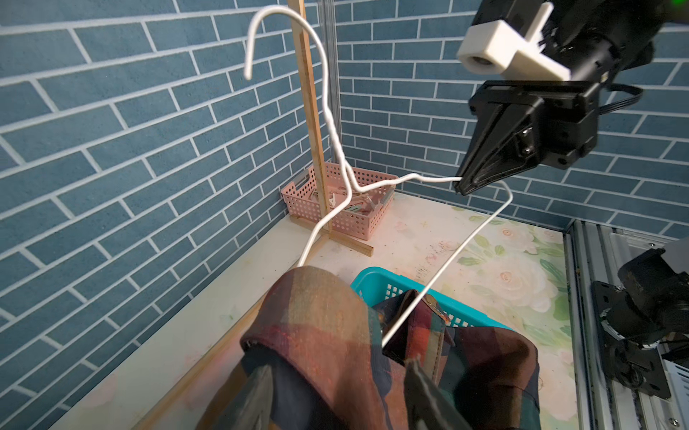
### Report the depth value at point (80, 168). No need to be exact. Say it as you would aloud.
three hundred forty-eight millimetres

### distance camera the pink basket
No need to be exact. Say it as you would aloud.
six hundred five millimetres

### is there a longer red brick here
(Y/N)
N

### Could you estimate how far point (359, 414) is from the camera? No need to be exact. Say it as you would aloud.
ninety-eight millimetres

